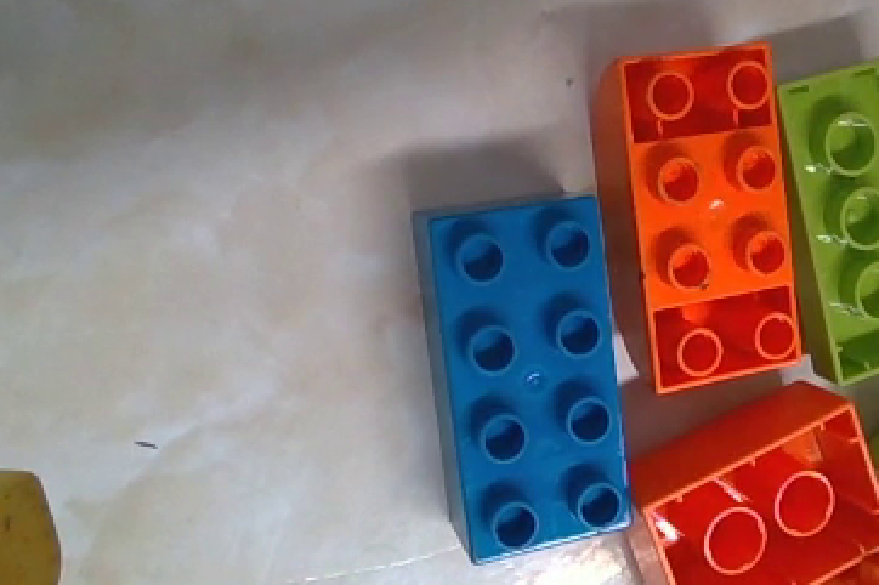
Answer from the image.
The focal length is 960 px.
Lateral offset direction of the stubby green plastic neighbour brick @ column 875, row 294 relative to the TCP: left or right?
Right, no doubt.
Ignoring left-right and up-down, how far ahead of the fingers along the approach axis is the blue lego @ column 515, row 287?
About 7.6cm along the axis.
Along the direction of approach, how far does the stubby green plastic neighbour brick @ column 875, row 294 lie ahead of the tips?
That'd be 10.3cm.
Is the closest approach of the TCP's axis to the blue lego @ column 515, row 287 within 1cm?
no
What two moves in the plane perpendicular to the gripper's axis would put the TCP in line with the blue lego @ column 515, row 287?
Go 0.3cm left and 2.0cm down.
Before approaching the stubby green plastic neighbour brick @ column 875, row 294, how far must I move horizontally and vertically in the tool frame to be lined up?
Go 7.3cm right and 3.9cm down.
